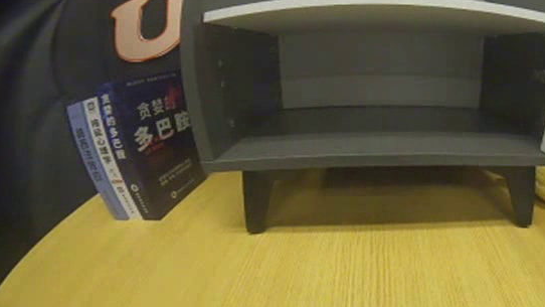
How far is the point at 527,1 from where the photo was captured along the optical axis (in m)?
0.309

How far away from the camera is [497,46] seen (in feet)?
1.465

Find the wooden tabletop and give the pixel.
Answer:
(162, 296)

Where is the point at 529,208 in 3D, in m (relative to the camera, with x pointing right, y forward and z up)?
(0.320, 0.318, -0.069)

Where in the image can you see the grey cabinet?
(378, 83)

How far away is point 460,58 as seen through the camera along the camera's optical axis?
1.794 feet

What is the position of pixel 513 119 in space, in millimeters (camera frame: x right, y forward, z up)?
(357, 408, 79)

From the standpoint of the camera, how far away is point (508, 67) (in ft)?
1.360

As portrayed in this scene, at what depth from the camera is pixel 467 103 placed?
1.919 ft

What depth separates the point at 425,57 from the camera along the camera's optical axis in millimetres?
568

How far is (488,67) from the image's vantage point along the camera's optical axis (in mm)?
501

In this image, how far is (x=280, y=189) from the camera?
0.531 m
